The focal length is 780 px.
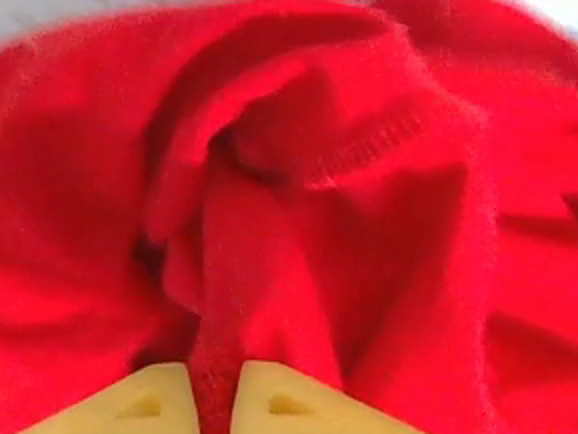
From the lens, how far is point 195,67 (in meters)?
0.199

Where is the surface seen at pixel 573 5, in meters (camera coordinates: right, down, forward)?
(0.106, -0.080, 0.298)

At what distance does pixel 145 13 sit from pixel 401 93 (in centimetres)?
9.1

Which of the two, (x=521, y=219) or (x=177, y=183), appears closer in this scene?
(x=177, y=183)

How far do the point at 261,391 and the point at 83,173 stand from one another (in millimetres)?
129

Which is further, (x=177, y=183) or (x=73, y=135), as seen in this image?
(x=73, y=135)

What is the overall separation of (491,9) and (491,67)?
2.7cm

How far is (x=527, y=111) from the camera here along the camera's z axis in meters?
0.259

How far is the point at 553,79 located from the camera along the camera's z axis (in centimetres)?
26.9

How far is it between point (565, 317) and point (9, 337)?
6.26 inches

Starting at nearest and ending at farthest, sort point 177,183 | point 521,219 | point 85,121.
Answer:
point 177,183 < point 85,121 < point 521,219

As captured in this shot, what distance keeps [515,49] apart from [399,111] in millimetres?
108

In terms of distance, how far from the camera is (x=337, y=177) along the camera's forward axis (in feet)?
0.585

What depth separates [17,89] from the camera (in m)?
0.201

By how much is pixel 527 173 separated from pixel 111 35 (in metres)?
0.140

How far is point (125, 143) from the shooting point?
198 millimetres

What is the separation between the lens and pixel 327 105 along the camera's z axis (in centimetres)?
18.2

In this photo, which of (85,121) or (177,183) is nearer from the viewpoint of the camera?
(177,183)

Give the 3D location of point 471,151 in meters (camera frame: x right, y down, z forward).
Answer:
(0.042, -0.016, 0.185)

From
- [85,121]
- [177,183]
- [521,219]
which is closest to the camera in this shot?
[177,183]

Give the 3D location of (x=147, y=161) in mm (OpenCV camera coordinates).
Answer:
(-37, -14, 198)

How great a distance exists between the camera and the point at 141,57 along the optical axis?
0.666ft

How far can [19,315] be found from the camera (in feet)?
0.648
